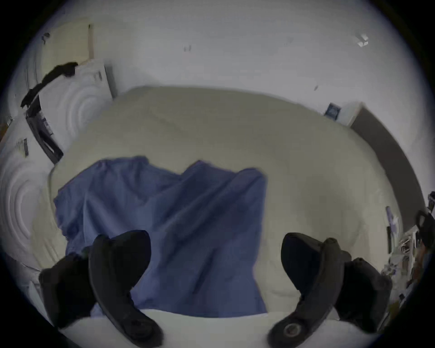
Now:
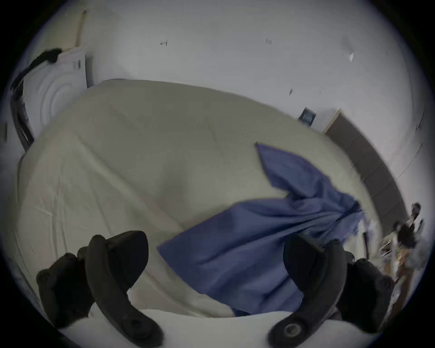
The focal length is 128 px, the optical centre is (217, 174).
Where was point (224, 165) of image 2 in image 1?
[283, 170]
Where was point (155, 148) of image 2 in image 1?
[223, 158]
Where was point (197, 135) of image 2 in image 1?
[254, 143]
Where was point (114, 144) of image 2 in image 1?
[178, 156]
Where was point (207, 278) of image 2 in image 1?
hidden
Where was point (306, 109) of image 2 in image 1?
[331, 104]
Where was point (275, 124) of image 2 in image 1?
[309, 124]
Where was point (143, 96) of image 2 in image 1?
[184, 103]
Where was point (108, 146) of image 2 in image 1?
[171, 158]
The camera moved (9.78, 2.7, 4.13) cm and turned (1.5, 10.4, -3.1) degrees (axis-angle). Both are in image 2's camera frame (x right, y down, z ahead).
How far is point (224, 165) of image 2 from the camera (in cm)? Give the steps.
Same point in image 1: (283, 170)
Lens distortion: too large to triangulate
Depth by eye ≈ 29.0 cm
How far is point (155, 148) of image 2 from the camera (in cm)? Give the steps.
Same point in image 1: (223, 158)
Lens distortion: too large to triangulate
Depth by eye ≈ 26.1 cm
